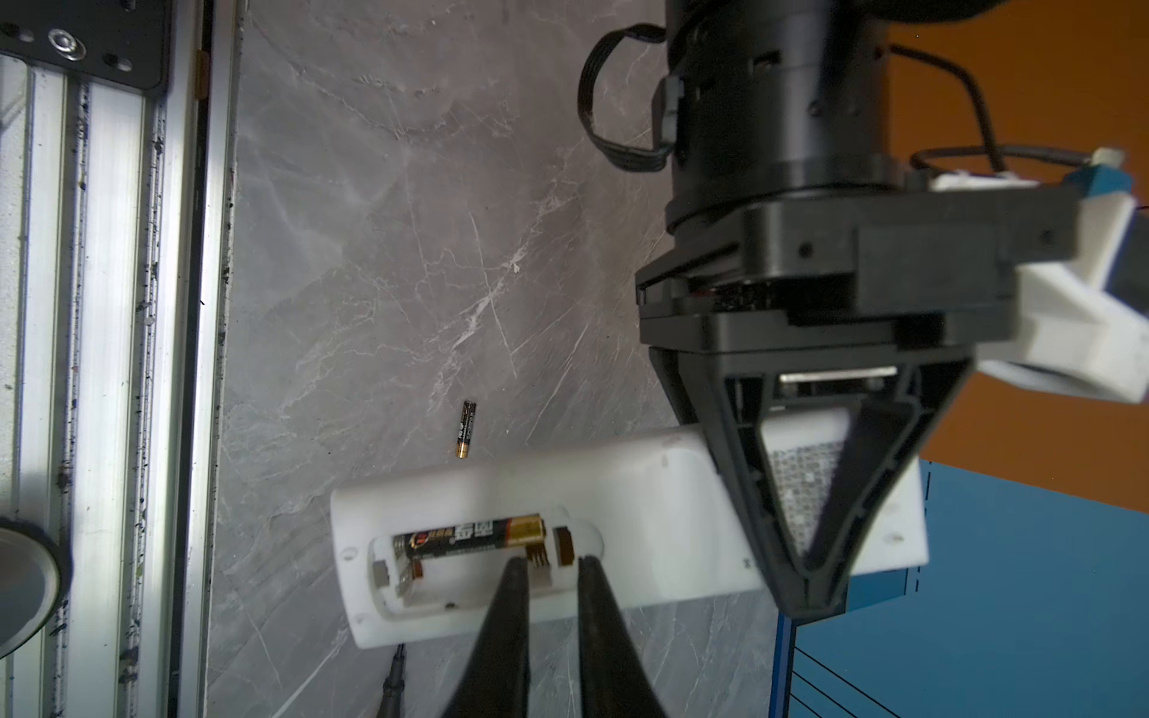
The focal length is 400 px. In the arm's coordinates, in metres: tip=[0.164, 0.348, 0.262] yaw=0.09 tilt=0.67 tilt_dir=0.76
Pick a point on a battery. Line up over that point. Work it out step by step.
Battery: pixel (524, 529)
Spot straight below the gripper: (504, 524)
Offset right in the picture ~ 0.005 m
Offset up in the picture ~ -0.001 m
Picture right, in the arm's axes = (cos(yaw), sin(yaw)) = (cos(0.09), sin(0.09)) = (0.996, 0.090)
Picture up, in the arm's axes = (-sin(yaw), cos(yaw)) = (-0.090, 0.996)
Move = offset right * picture right + offset up * picture up = 0.005 * (0.996, 0.090) + (-0.001) * (-0.090, 0.996) = (0.005, -0.001) m
Target = tip + move = (0.164, 0.348) + (0.005, -0.001) = (0.169, 0.347) m
Length of the move = sqrt(0.005**2 + (-0.001)**2) = 0.005 m
Already lined up (within 0.02 m)? 0.005 < 0.02, so yes
